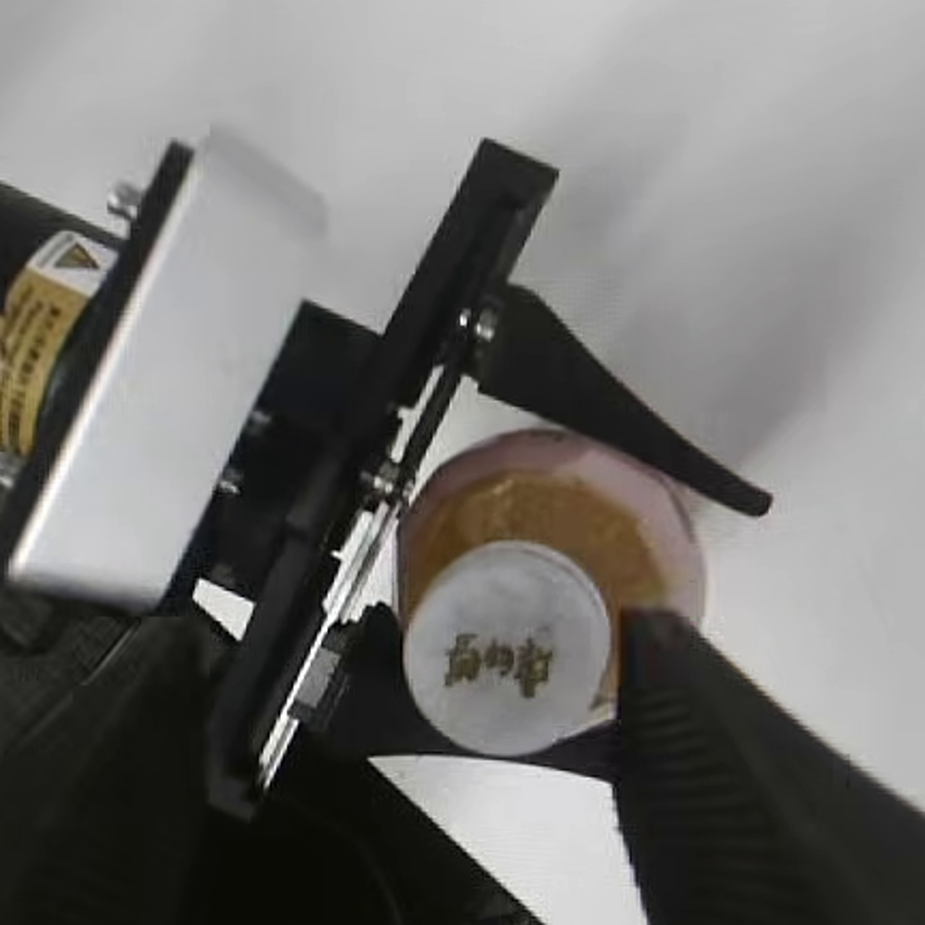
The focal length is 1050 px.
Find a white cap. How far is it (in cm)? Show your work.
Pixel: (508, 632)
Opposite edges: (508, 542), (508, 754)
Apparent size = 754 - 542 = 212 px
Physical size ≈ 3.2 cm
Depth = focal length × physical size / apparent size = 1050 × 3.2 / 212 = 15.8 cm
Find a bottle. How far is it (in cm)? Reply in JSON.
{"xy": [523, 675], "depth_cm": 15.2}
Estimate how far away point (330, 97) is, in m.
0.385
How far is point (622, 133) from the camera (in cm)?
36.1
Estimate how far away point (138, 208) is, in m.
0.147
